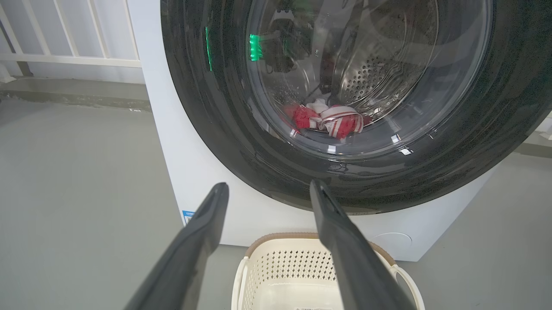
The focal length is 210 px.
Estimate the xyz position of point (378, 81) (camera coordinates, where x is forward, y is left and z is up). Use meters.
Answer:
(0.335, -0.165, 0.110)

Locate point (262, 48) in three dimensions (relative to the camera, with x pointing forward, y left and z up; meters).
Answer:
(0.275, 0.016, 0.133)

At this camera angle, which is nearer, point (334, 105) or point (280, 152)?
point (280, 152)

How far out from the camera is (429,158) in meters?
0.29

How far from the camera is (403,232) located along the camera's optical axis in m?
0.42

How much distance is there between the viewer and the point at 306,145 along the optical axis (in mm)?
333

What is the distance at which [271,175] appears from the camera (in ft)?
1.04

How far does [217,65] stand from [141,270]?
44.8 centimetres

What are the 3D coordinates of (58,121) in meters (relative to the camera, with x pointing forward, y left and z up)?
(0.860, 0.923, 0.121)

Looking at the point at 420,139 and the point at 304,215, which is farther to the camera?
the point at 304,215

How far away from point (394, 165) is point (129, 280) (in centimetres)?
53.8

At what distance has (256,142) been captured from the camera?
29.8cm

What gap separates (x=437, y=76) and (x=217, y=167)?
35.4cm

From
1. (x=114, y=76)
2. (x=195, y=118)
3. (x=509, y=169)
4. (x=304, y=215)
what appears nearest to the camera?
(x=195, y=118)

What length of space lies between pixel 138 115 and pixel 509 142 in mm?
1176

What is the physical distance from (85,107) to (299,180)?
118.8 centimetres

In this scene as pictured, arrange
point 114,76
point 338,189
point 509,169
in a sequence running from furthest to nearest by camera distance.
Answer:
point 114,76 > point 509,169 > point 338,189

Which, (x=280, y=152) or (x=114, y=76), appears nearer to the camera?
(x=280, y=152)

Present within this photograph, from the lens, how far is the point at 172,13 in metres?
0.20

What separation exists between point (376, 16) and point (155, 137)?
82.2 centimetres

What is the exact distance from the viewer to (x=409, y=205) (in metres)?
0.32

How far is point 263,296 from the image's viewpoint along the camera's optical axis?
408 millimetres

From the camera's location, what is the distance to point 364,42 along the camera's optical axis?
303 millimetres
